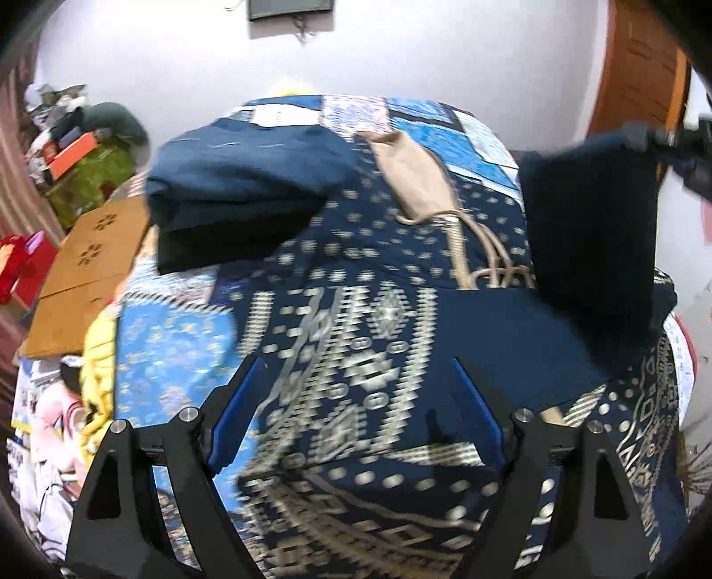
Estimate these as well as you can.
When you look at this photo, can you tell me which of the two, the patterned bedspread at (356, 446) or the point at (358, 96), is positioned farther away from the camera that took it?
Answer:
The point at (358, 96).
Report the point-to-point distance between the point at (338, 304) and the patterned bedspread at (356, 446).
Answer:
4.7 inches.
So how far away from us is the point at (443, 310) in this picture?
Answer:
9.0 inches.
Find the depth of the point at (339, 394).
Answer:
7.3 inches.
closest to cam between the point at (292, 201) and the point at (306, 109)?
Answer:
The point at (292, 201).
